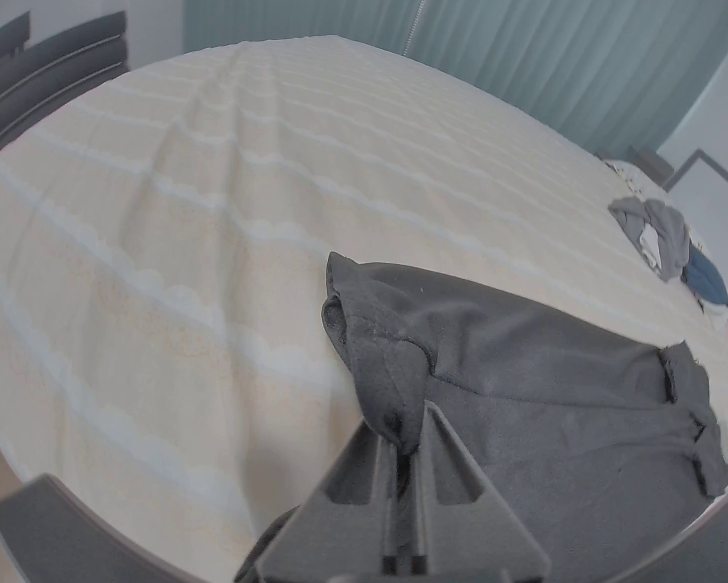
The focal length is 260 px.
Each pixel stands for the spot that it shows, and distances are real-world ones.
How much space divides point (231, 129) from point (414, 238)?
8.73 inches

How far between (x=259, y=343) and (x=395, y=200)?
166 millimetres

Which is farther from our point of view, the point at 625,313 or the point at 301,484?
the point at 625,313

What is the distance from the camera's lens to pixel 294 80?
13.86 inches

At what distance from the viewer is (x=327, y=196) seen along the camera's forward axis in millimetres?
205

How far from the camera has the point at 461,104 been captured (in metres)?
0.533

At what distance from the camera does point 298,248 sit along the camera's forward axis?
0.559ft

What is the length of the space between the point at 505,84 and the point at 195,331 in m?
1.643

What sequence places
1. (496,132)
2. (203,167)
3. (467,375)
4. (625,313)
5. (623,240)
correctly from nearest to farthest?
1. (467,375)
2. (203,167)
3. (625,313)
4. (623,240)
5. (496,132)

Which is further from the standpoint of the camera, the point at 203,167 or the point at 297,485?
the point at 203,167

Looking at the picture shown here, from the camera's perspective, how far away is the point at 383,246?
0.624ft

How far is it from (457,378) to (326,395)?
68 mm

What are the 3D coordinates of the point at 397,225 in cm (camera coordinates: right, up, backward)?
(2.7, 5.4, -20.6)

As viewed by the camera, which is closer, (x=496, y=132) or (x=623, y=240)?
(x=623, y=240)

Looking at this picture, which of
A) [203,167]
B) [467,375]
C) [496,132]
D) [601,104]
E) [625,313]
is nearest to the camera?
[467,375]

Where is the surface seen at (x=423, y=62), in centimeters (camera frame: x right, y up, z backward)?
(28.1, 122.2, -104.4)

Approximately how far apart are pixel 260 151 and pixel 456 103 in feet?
1.859

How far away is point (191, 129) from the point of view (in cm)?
21.6

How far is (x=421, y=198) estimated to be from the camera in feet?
0.777

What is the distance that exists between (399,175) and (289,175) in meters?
0.111

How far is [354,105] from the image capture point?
0.335 meters

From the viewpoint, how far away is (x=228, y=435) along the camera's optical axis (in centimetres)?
10.2

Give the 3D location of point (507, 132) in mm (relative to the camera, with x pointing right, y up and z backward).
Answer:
(341, 388, -497)
